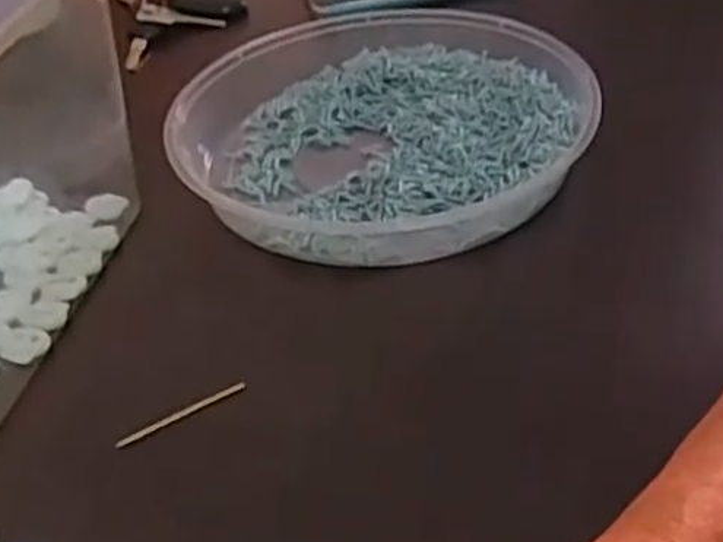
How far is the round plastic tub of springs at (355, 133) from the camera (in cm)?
53.2
